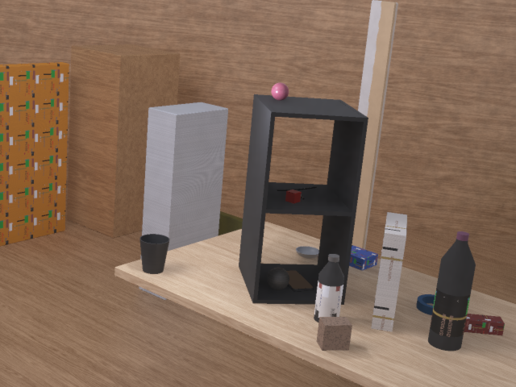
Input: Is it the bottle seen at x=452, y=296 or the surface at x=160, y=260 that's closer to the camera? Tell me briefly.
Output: Looks like the bottle seen at x=452, y=296.
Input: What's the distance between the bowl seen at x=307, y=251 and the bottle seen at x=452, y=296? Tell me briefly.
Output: About 2.4 ft.
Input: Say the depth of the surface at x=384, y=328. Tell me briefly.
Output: Depth: 7.0 ft.
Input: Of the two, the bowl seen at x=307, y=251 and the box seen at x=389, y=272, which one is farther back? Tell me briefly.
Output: The bowl, by depth.
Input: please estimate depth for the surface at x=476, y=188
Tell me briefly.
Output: Maybe 17.1 ft.
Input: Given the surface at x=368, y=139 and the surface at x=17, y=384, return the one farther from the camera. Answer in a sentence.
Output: It would be the surface at x=368, y=139.
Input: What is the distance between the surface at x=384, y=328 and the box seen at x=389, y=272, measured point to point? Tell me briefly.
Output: Looks like 0.5 ft.
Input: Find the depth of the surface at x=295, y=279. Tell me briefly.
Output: Depth: 7.9 ft.
